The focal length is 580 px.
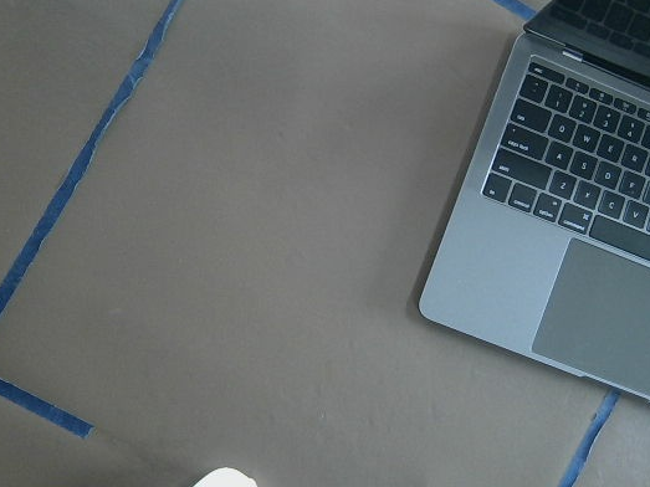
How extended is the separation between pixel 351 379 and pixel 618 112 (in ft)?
0.877

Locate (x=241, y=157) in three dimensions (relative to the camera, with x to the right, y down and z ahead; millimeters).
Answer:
(-56, -58, 392)

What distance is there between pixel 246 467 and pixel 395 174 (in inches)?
8.72

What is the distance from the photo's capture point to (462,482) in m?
0.397

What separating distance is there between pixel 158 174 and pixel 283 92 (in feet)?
0.331

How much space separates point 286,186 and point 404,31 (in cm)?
13.7

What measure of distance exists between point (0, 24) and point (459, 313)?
0.362m

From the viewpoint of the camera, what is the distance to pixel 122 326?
38.6cm

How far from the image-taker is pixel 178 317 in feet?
1.274

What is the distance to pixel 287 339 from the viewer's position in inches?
15.45

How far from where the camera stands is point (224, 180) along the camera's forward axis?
0.392m

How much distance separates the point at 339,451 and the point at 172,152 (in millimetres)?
231

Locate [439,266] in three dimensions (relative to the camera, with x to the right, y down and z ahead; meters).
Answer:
(0.079, 0.016, 0.396)

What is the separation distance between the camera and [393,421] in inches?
15.57

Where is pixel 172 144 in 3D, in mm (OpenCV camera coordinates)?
(-102, -66, 390)

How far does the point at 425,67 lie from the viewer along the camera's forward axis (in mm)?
400

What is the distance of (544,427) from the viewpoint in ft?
1.315

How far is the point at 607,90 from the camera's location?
404 millimetres
